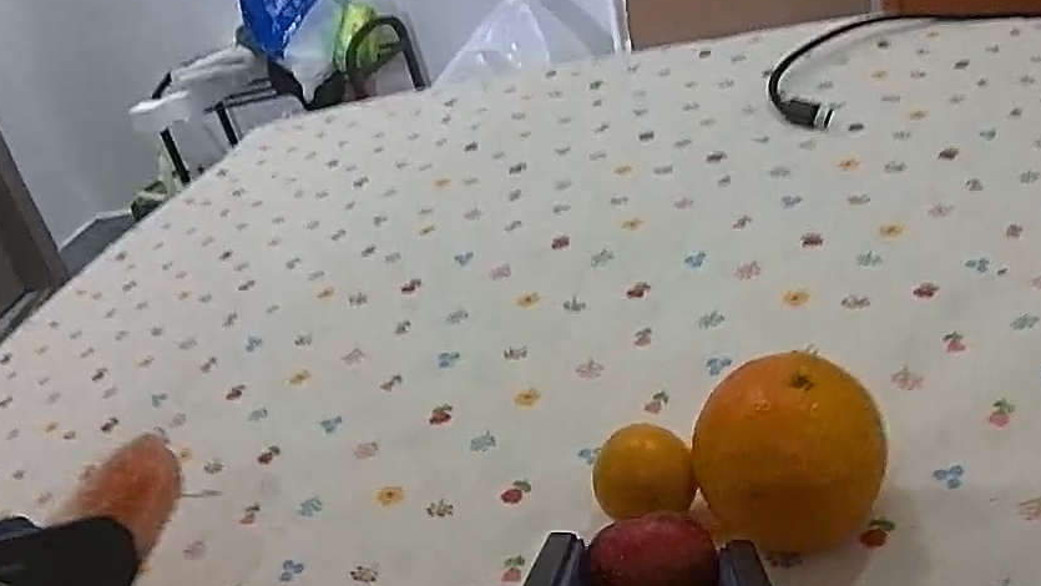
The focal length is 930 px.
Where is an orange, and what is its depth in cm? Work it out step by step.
Location: (787, 438)
Opposite edges: (781, 354), (798, 551)
Span in pixels = sqrt((798 - 781)**2 + (551 - 354)**2) = 198 px
Actual span ~ 4.0 cm
Depth = focal length * actual span / span in pixels = 930 * 4.0 / 198 = 18.8 cm
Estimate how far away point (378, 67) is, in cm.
179.4
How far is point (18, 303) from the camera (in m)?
2.313
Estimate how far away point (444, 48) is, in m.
1.844
